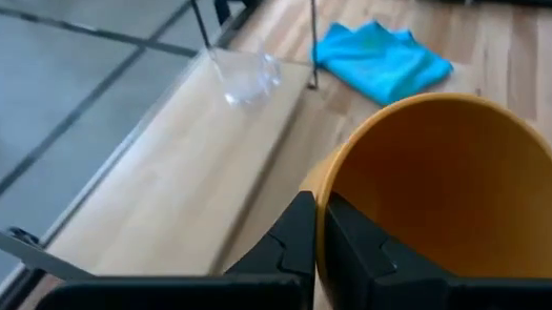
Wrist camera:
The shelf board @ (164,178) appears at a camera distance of 45 cm.
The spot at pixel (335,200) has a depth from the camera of 10 cm.
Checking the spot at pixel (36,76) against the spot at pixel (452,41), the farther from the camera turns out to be the spot at pixel (36,76).
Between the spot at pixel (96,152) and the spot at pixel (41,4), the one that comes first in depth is the spot at pixel (96,152).
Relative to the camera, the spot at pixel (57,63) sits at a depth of 238 cm.
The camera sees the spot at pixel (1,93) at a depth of 226 cm.
